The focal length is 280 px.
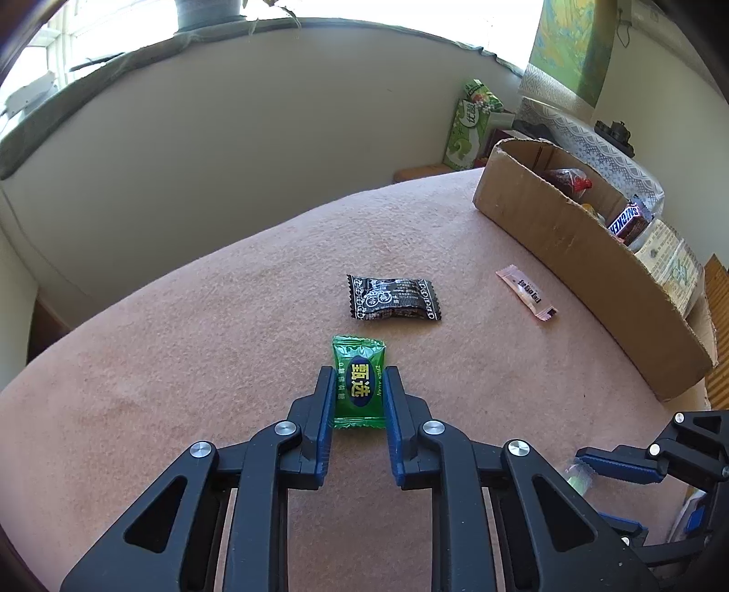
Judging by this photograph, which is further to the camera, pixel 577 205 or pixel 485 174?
pixel 485 174

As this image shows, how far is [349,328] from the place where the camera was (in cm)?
14.5

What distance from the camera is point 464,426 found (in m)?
0.118

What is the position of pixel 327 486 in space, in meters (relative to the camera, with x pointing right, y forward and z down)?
(-0.013, 0.099, 0.077)

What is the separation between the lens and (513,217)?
192 mm

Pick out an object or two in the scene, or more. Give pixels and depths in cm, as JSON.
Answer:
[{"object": "pink cloth", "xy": [228, 319], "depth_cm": 14.2}]

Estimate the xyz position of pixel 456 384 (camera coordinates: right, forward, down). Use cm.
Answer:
(4.9, 13.1, 4.1)

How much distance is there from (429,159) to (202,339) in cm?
87.9

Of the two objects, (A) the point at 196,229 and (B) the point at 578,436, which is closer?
(B) the point at 578,436

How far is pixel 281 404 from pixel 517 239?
0.209 metres

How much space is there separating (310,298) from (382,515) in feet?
0.385

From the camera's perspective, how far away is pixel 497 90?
27.17 inches

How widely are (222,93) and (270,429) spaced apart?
1.723 ft

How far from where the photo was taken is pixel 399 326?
0.149 meters

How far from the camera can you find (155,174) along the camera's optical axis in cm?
36.5

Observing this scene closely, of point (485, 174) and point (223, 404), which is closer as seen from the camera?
point (223, 404)

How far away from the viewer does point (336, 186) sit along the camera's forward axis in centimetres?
67.1

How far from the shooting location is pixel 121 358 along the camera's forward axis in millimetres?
117
